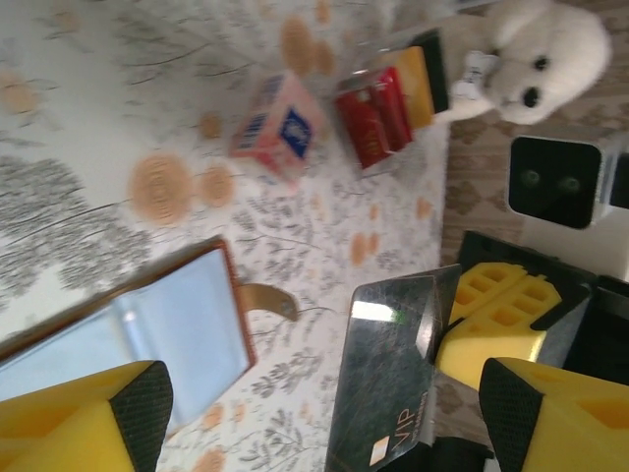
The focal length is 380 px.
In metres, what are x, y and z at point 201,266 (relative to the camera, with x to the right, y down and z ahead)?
(-0.073, 0.019, 0.240)

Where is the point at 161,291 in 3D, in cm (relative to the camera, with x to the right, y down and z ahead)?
(-8.8, 3.1, 21.5)

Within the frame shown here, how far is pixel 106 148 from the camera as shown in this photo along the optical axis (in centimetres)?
19.1

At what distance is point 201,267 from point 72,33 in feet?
0.447

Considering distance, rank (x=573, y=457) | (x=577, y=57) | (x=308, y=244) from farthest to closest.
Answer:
1. (x=577, y=57)
2. (x=308, y=244)
3. (x=573, y=457)

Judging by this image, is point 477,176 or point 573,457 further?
point 477,176

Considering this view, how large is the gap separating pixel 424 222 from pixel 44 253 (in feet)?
1.818

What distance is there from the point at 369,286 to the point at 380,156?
0.306m

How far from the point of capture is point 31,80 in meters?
0.161

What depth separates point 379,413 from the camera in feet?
0.453

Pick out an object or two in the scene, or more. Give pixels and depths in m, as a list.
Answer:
- dark credit card (388, 374): 0.134 m

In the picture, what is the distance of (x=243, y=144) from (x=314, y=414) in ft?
0.919

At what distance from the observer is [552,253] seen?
20.0cm

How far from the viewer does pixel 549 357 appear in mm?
153

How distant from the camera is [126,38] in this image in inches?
7.62

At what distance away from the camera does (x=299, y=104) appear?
274 mm

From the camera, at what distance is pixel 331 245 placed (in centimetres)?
38.8

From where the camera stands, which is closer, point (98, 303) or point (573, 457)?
point (573, 457)
